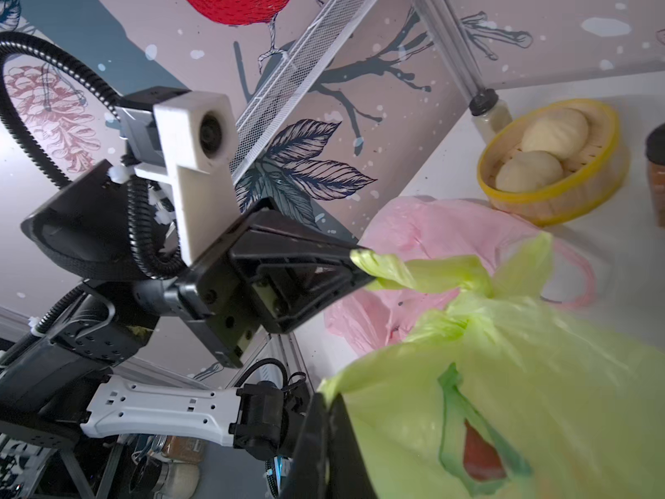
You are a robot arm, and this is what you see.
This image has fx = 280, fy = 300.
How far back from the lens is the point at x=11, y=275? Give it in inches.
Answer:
20.6in
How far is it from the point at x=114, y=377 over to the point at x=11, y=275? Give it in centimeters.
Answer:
36.2cm
